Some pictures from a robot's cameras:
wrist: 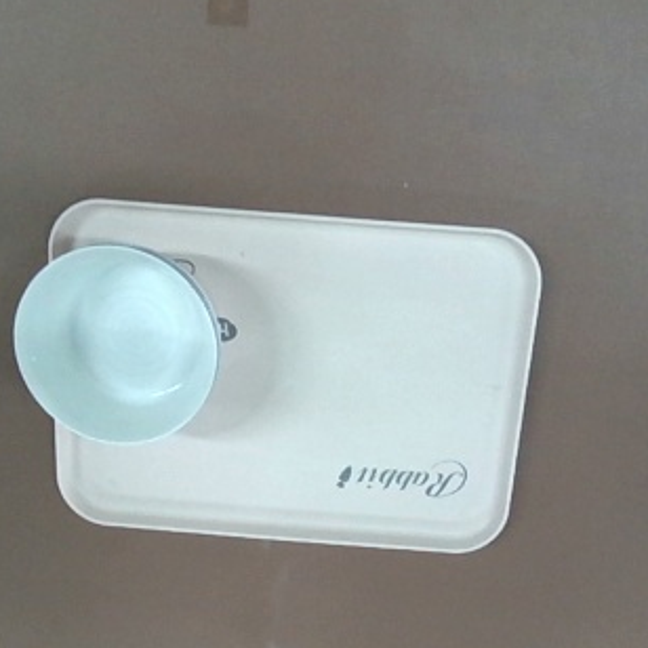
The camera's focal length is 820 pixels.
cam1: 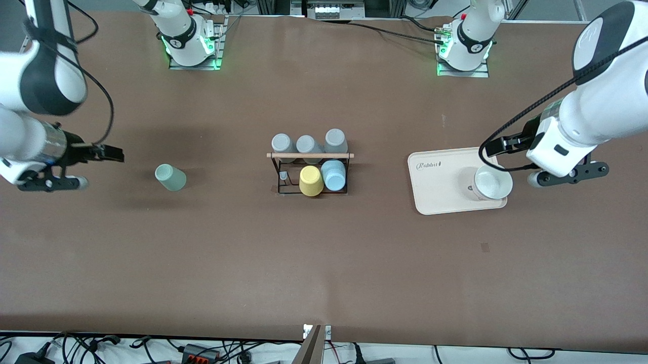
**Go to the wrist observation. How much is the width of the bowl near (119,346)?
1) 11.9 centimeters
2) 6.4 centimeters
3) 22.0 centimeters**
1

